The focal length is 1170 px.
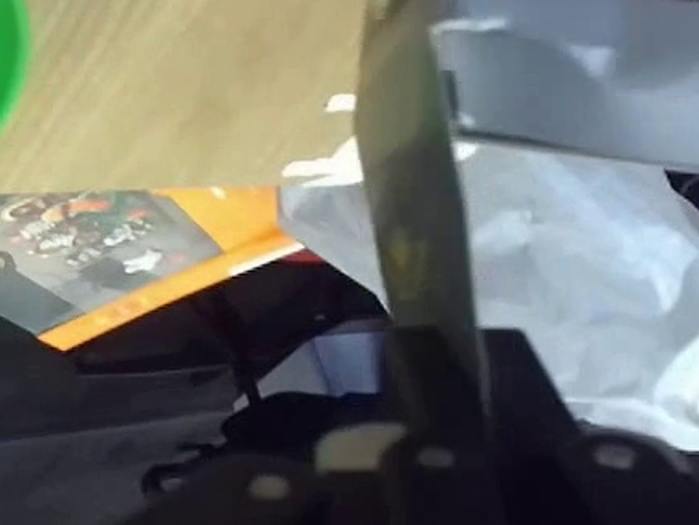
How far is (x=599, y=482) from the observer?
127 millimetres

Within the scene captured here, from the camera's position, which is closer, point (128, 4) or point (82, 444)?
point (128, 4)

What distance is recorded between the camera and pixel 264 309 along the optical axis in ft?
8.571

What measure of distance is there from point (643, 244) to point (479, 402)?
1.867ft

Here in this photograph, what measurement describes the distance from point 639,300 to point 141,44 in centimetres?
40.5

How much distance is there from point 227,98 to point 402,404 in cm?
31.0

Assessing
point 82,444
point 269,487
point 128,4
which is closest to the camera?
point 269,487

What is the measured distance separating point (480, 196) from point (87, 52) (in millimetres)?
355

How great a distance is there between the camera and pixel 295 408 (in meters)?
2.356

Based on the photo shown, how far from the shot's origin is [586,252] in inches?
27.56

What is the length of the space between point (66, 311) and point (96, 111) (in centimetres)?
51.6

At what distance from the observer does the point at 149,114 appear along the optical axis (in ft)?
1.423

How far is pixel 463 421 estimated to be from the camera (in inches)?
5.56

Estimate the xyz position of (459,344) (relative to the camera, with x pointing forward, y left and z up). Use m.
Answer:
(0.157, -0.014, -0.011)

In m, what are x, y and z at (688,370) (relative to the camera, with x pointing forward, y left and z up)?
(0.713, -0.199, -0.064)

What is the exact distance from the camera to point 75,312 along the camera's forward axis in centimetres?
91.7

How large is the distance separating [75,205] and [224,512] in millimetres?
668

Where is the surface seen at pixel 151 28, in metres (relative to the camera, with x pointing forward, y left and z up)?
(0.387, 0.066, 0.078)

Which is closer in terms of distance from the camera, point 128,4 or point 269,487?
point 269,487

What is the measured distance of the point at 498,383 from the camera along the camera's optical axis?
156 millimetres

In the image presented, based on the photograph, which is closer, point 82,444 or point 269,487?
point 269,487

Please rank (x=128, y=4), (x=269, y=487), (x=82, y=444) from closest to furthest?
(x=269, y=487) → (x=128, y=4) → (x=82, y=444)

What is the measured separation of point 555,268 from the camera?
709mm
